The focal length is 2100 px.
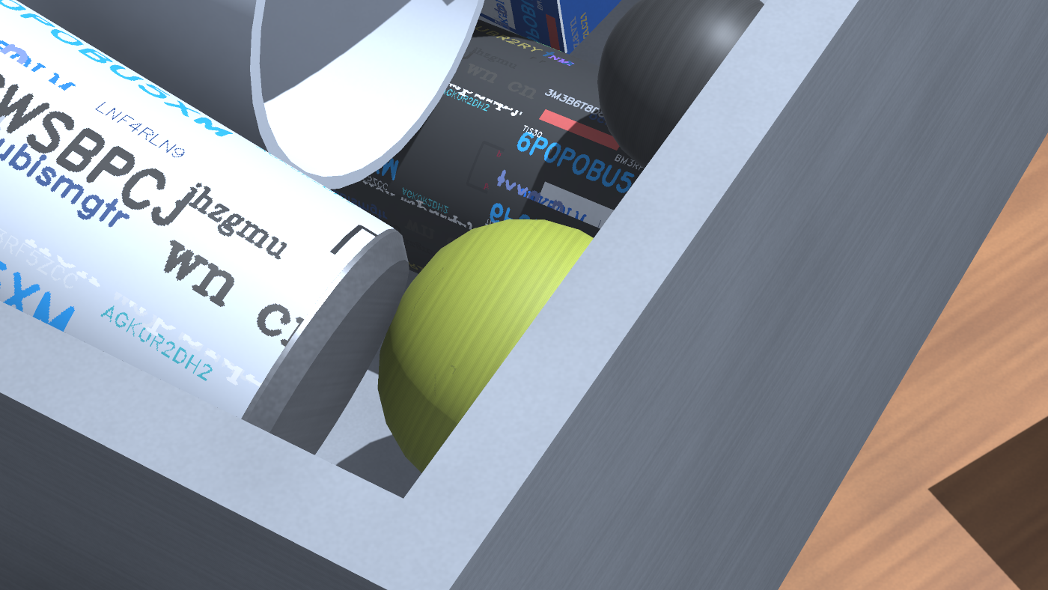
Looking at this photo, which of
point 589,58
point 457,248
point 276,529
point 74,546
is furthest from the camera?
point 589,58

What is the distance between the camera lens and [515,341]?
1.356 feet

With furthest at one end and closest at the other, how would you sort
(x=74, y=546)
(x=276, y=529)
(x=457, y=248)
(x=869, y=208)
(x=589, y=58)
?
(x=589, y=58)
(x=457, y=248)
(x=869, y=208)
(x=74, y=546)
(x=276, y=529)

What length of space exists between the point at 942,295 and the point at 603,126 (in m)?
0.098

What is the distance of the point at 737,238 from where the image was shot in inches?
13.04

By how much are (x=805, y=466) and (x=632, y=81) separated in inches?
3.48

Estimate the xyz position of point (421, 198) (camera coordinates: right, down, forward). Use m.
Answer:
(-0.023, -0.022, 0.479)

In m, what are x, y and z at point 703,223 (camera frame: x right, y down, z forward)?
(0.027, -0.011, 0.312)

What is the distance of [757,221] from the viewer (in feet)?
1.108

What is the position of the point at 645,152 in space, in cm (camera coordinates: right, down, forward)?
(2.5, -3.0, 43.6)

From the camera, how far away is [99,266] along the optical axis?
37.8 centimetres

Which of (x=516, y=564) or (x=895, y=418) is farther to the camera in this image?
(x=895, y=418)

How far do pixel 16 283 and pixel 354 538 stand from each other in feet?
0.408

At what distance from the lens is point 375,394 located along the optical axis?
50.2 centimetres

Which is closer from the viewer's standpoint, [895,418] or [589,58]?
[895,418]

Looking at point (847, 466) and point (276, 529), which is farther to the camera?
point (847, 466)

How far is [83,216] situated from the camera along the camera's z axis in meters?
0.380

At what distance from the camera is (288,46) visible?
19.03 inches

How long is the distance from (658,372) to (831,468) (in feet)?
0.510

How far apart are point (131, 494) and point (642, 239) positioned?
0.272ft

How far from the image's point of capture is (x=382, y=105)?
47.4cm

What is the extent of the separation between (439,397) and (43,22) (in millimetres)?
107

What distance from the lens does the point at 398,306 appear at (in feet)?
1.434
